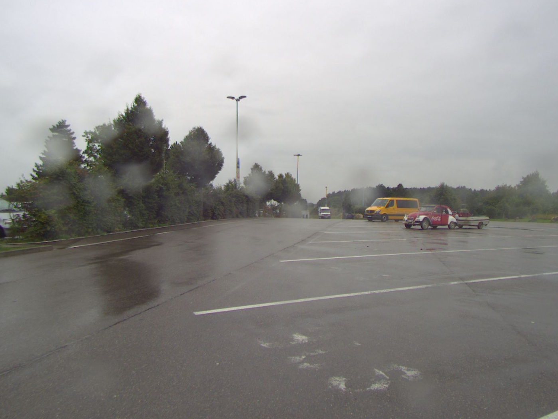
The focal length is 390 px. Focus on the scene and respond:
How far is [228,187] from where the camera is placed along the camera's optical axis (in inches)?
1334

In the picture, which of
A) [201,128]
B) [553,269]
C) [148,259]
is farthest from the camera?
[201,128]

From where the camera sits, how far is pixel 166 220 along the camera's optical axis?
839 inches

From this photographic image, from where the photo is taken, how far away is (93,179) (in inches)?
622

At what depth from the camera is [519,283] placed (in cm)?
798

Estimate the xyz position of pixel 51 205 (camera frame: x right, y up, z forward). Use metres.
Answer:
(-8.13, 0.14, 13.40)

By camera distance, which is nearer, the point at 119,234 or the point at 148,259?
the point at 148,259

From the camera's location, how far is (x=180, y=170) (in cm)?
2608

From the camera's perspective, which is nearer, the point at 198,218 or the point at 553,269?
the point at 553,269

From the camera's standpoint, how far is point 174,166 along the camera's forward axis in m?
26.2

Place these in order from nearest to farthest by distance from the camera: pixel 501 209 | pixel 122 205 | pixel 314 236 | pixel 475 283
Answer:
1. pixel 475 283
2. pixel 314 236
3. pixel 122 205
4. pixel 501 209

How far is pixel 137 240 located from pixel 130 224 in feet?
3.08

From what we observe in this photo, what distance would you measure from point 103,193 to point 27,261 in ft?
26.7

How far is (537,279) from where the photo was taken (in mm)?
8587

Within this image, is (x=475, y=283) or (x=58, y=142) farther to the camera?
(x=58, y=142)

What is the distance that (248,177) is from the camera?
1582 inches

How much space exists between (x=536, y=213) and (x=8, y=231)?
68.0 meters

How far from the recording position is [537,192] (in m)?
82.1

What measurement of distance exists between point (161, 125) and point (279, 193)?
108 ft

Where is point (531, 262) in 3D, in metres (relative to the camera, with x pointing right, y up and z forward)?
(6.60, -1.34, 11.01)

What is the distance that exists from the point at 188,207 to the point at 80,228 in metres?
9.96

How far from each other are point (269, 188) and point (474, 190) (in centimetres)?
5186

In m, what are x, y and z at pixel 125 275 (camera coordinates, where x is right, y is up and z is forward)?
(-7.51, -3.10, 18.70)
